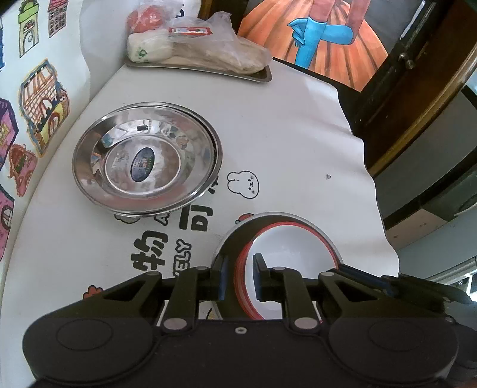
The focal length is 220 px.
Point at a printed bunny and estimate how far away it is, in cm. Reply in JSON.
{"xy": [243, 181], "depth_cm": 27.1}
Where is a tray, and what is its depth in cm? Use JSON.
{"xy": [256, 75], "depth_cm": 39.8}
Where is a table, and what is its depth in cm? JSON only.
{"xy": [298, 143], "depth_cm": 34.1}
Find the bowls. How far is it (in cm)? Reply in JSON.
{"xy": [294, 248], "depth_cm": 17.7}
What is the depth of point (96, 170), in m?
0.199
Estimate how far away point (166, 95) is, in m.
0.314
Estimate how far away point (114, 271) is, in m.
0.178
